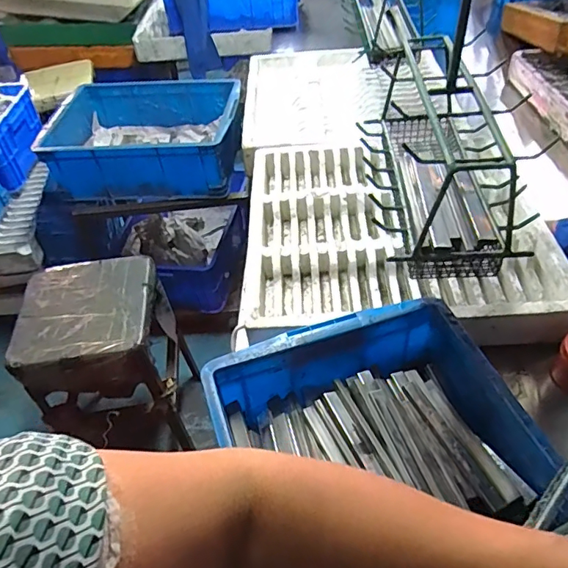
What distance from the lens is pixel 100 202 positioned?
1330 mm

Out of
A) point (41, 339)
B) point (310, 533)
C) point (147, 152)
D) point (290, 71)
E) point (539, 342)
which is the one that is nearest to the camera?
point (310, 533)

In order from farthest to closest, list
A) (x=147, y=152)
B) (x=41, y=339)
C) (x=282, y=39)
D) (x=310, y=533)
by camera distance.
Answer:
(x=282, y=39)
(x=147, y=152)
(x=41, y=339)
(x=310, y=533)

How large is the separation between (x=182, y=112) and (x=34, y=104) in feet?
2.037

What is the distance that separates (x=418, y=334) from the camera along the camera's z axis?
727mm

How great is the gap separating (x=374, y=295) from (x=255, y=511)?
647 mm

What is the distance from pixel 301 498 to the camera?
24.7cm

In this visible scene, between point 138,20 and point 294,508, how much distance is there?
2.235m

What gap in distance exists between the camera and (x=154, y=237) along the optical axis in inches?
63.08

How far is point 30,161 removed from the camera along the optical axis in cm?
159.0

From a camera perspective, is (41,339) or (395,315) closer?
(395,315)

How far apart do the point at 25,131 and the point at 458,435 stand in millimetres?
1573

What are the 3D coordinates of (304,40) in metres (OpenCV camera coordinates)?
(0.078, -0.903, 1.841)

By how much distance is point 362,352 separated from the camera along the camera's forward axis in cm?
71.3

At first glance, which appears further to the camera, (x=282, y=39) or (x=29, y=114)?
(x=282, y=39)

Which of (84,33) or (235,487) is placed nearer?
(235,487)

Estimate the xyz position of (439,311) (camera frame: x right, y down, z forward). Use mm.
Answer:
(216, 38, 687)

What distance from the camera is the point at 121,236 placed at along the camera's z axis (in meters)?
1.525

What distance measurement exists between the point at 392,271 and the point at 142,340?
51.4cm

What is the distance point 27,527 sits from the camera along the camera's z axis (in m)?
0.167

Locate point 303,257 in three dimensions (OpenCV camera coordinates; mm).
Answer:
(36, -48, 908)

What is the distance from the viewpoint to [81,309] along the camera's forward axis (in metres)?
1.057

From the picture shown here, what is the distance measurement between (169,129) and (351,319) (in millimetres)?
1035
